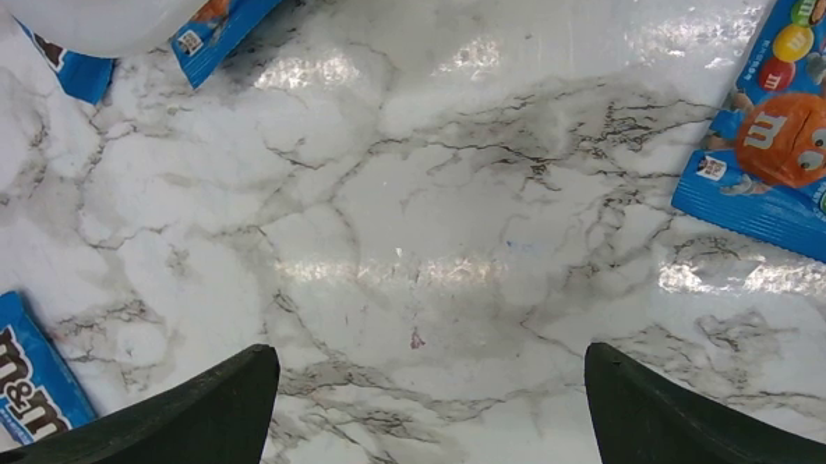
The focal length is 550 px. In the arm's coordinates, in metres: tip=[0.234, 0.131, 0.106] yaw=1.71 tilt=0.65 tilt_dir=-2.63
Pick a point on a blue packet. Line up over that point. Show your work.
Blue packet: pixel (789, 170)
Where the gripper would land: (493, 275)
Error right in the image ≈ 0.103 m
Error up in the image ≈ 0.046 m
Image right, in the arm's axes = (cos(yaw), sin(yaw)) = (cos(1.71), sin(1.71)) = (-0.139, 0.990)
Image up, in the arm's axes = (-sin(yaw), cos(yaw)) = (-0.990, -0.139)
Move = error right × image right + error up × image up = 0.103 × (-0.139, 0.990) + 0.046 × (-0.990, -0.139) = (-0.060, 0.096) m
Goal = tip + move = (0.234, 0.131) + (-0.060, 0.096) = (0.174, 0.227) m
Distance to move = √((-0.060)² + 0.096²) = 0.113 m
Lined up before the move (within 0.02 m)? 0.113 ≥ 0.02, so no
